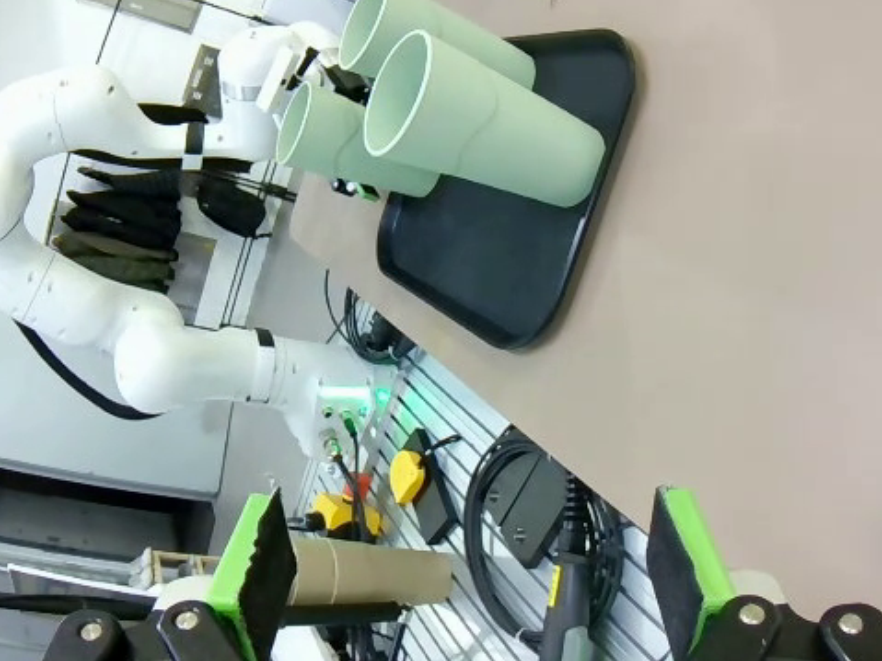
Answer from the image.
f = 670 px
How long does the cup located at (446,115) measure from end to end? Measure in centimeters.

16.9

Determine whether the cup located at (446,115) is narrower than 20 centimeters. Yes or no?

yes

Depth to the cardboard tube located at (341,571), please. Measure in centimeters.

69.0

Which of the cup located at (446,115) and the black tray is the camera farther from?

black tray

